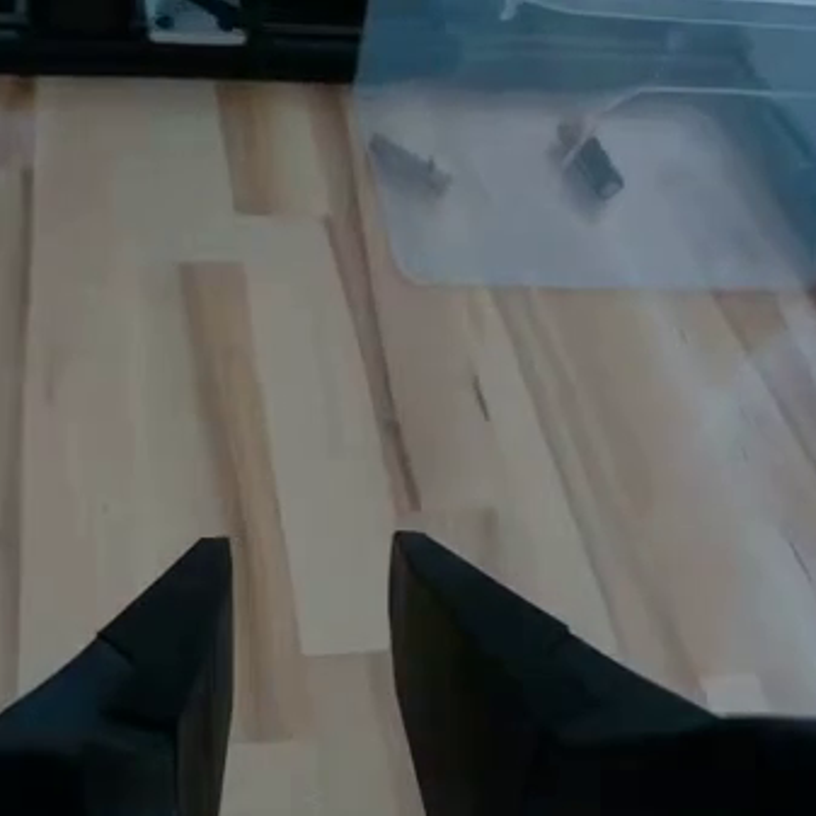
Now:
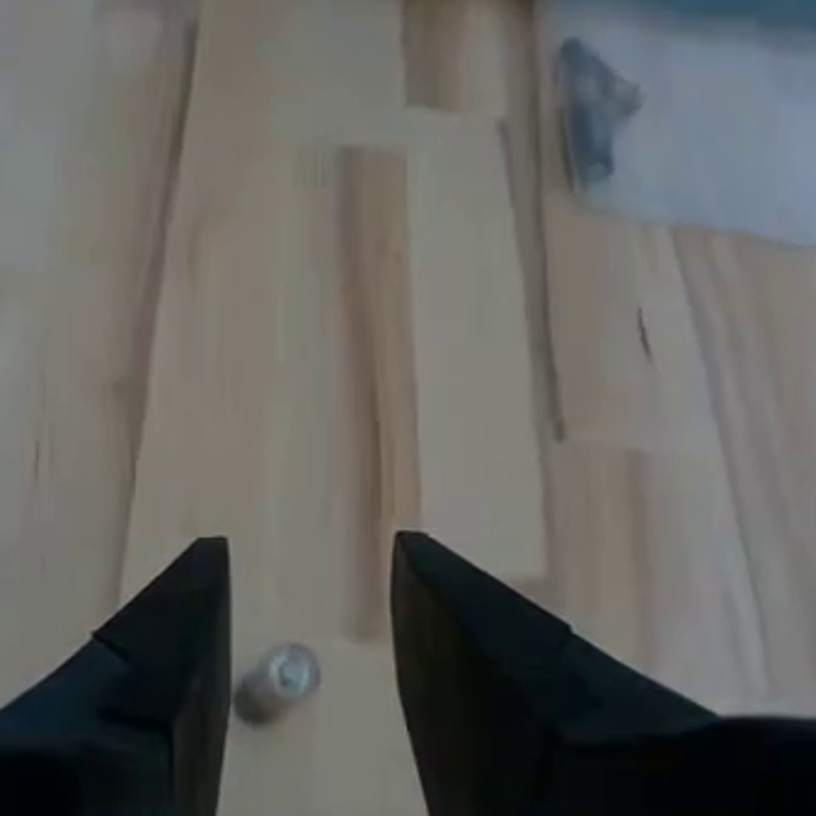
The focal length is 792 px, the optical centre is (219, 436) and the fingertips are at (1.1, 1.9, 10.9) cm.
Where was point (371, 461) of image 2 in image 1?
[242, 565]
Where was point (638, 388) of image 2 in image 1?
[479, 444]
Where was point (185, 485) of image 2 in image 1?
[63, 616]
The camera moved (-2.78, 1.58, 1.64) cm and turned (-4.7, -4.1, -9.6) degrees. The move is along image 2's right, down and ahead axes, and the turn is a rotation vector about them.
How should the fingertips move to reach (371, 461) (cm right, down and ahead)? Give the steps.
Match in image 1: (242, 565)
Lens distortion: small
Corrected for the turn = (242, 565) rotated by (4.7, 4.1, 9.6) degrees = (282, 506)
Disparity in x = 282 - 371 = -89 px
Pixels from centre = 282 - 219 = 63 px
Depth = (focal length * move right - pixels from centre * move ahead) / disparity = (792 * (-2.78) - 63 * 1.64) / (-89) = (-2201.76 - 103.32) / (-89) = -2305.08 / (-89) = 25.9 cm
Right of the camera = (x - centre x) * depth / focal length = (371 - 219) * 25.9 / 792 = 5.0 cm
Down from the camera = (y - centre y) * depth / focal length = (461 - 436) * 25.9 / 792 = 0.8 cm
From the fingertips = (right, down, depth) - fingertips = (5.0, 0.8, 25.9) - (1.1, 1.9, 10.9) = (3.9, -1.1, 15.0) cm
Would closing now pinch that exact spot? no
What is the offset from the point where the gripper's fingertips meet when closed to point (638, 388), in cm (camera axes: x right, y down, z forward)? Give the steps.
Match in image 1: (479, 444)
Lens distortion: small
Corrected for the turn = (479, 444) rotated by (4.7, 4.1, 9.6) degrees = (544, 428)
Disparity in x = 544 - 638 = -94 px
Pixels from centre = 544 - 219 = 325 px
Depth = (focal length * move right - pixels from centre * move ahead) / disparity = (792 * (-2.78) - 325 * 1.64) / (-94) = (-2201.76 - 533) / (-94) = -2734.76 / (-94) = 29.1 cm
Right of the camera: about 15.6 cm
Down from the camera: about -1.8 cm
From the fingertips = (right, down, depth) - fingertips = (15.6, -1.8, 29.1) - (1.1, 1.9, 10.9) = (14.5, -3.7, 18.2) cm
Would closing now pinch that exact spot? no
